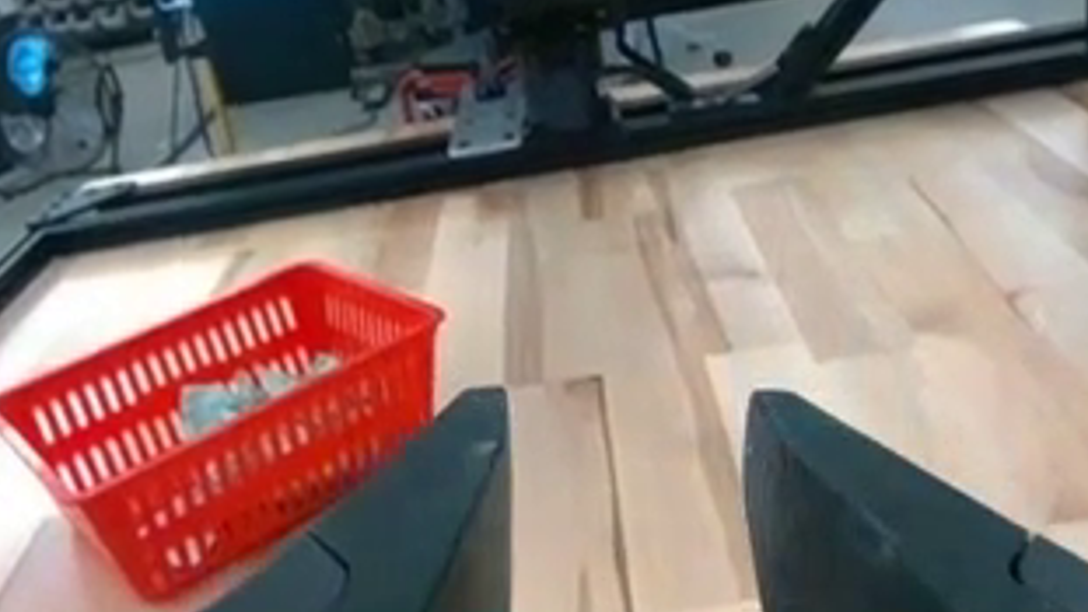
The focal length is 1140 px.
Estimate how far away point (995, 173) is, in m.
0.58
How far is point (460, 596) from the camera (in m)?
0.07
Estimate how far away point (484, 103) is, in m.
0.73
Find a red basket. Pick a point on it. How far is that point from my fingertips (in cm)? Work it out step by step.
Where the fingertips would meet: at (633, 439), depth ≈ 11.0 cm
Red basket: at (180, 498), depth ≈ 37.4 cm
Ahead = object depth - fingertip depth = 37.4 - 11.0 = 26.4 cm
Right of the fingertips ≈ -12.5 cm
Down from the fingertips ≈ 6.6 cm
Distance = sqrt(ahead^2 + right^2 + down^2) = sqrt(26.4^2 + (-12.5)^2 + 6.6^2) = 29.9 cm
